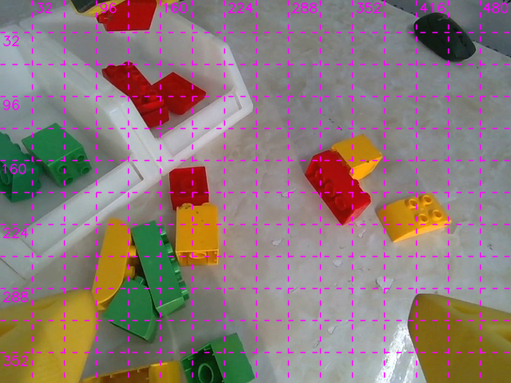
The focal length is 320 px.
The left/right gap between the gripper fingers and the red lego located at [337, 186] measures 2.9 inches to the right.
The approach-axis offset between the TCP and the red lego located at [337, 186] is 7.2 inches.
